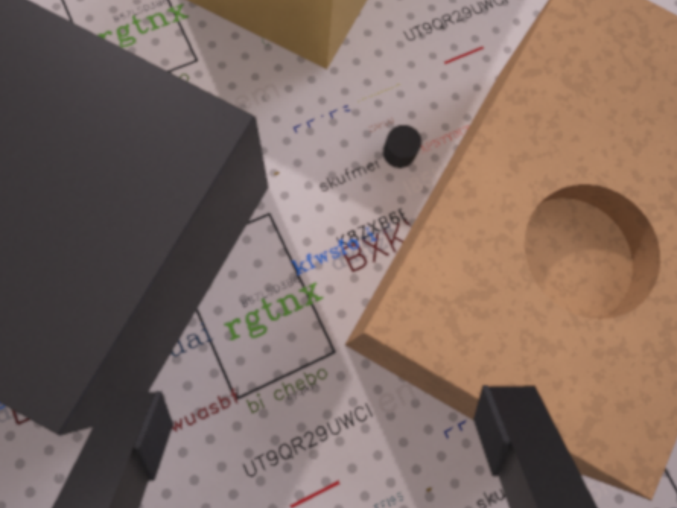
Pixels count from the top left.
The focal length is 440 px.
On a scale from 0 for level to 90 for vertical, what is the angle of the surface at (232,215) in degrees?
90 deg
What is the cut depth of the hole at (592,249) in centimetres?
1.4 cm
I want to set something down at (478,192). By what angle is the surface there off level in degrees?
0 deg
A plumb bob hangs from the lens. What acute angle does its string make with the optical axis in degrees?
16 deg
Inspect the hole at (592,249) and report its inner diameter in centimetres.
5.1 cm
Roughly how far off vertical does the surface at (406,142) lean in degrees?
90 deg
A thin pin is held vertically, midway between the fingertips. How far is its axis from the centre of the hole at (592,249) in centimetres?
11.4 cm
